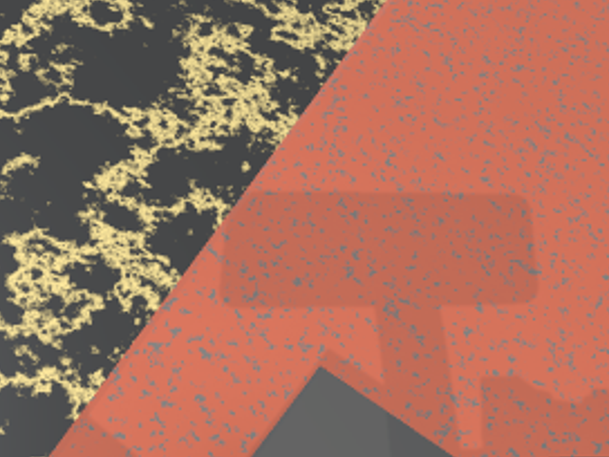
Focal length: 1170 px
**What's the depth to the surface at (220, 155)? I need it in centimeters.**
The surface at (220, 155) sits about 152.1 cm away.

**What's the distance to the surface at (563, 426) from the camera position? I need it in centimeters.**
Approximately 28.2 cm.

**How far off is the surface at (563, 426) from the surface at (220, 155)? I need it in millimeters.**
~1258 mm

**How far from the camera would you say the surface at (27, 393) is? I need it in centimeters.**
121.1 cm from the camera.

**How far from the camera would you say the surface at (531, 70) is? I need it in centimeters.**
Looks like 36.9 cm.

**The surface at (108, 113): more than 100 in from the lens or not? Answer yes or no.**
no

